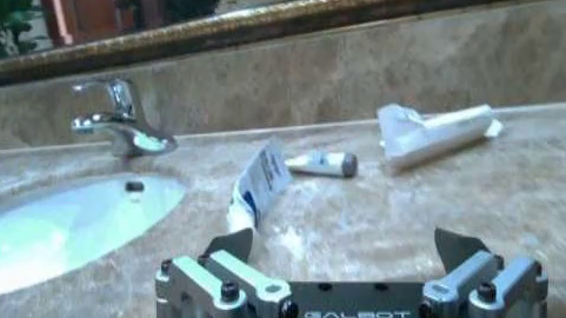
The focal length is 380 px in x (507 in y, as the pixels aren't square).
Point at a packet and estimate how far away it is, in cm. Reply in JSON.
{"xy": [433, 133], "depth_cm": 48.8}
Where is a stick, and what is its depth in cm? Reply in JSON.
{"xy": [319, 164], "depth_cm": 51.4}
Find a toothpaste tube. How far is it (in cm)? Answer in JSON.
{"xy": [258, 184], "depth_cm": 45.0}
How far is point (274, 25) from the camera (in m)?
0.704
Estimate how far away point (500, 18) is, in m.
0.596
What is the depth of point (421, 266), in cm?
32.6
